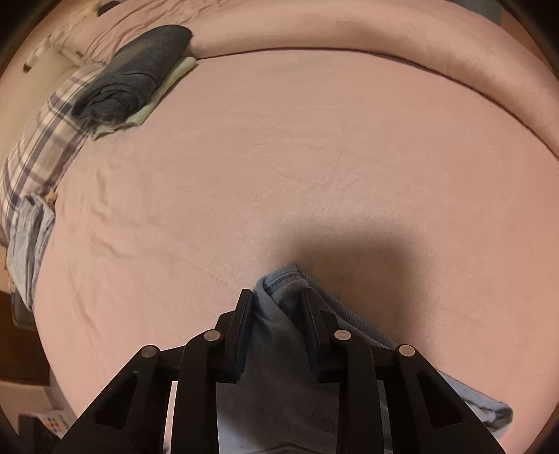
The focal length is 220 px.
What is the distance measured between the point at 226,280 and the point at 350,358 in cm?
9.9

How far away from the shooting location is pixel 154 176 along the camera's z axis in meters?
0.20

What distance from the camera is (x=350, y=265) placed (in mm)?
128

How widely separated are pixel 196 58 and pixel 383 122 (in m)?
0.42

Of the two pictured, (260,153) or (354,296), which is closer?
(354,296)

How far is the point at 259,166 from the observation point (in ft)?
0.56

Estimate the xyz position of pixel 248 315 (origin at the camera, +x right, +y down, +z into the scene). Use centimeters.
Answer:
(-1.4, 3.7, 9.8)

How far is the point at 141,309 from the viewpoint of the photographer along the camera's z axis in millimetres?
153

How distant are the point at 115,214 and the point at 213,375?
0.22 meters

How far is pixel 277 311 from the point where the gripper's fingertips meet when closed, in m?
0.02

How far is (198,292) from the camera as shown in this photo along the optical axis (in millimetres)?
144

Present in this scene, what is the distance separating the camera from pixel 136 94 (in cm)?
24.9

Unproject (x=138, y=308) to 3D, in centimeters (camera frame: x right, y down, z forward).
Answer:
(-12.0, 6.2, 15.4)

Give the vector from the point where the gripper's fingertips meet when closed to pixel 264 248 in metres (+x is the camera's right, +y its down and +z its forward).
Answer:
(-0.010, -0.029, 0.015)

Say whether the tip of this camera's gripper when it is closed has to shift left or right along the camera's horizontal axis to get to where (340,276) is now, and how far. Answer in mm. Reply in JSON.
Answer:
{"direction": "right", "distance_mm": 36}

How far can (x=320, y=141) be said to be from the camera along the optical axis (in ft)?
0.55

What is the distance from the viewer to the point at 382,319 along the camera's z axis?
0.11 metres

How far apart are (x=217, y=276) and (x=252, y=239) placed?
0.04 m

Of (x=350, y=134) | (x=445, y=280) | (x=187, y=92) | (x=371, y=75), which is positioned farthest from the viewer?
(x=187, y=92)

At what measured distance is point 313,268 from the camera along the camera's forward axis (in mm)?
131

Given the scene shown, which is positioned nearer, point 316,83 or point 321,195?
point 321,195

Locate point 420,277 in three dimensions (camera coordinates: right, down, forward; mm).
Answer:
(90, 26, 115)

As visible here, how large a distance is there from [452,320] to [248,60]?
0.42m

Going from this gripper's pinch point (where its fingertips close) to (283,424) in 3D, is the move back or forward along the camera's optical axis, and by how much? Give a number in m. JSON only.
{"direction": "back", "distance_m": 0.042}

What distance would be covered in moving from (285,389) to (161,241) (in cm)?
14.7

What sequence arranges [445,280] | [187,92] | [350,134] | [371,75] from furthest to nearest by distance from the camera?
[187,92], [371,75], [350,134], [445,280]

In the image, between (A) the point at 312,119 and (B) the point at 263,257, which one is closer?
(B) the point at 263,257
